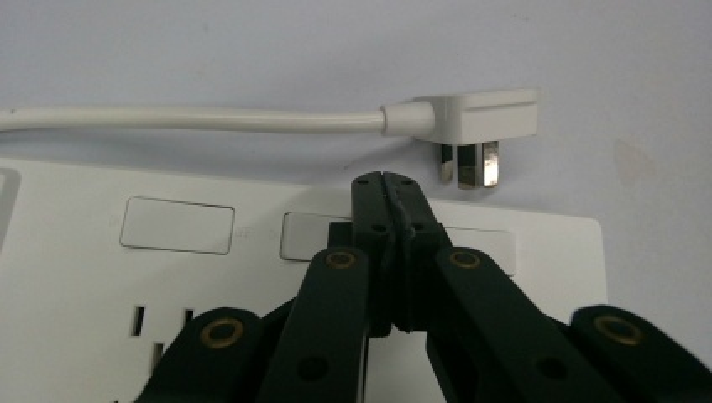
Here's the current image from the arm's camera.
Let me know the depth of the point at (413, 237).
Around 8 cm.
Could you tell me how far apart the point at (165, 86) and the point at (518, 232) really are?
14 cm
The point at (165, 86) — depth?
It's roughly 14 cm from the lens.
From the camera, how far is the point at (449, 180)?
It's about 14 cm away.
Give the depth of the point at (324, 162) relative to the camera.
Somewhere near 14 cm.
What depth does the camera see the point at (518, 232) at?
I'd estimate 12 cm.
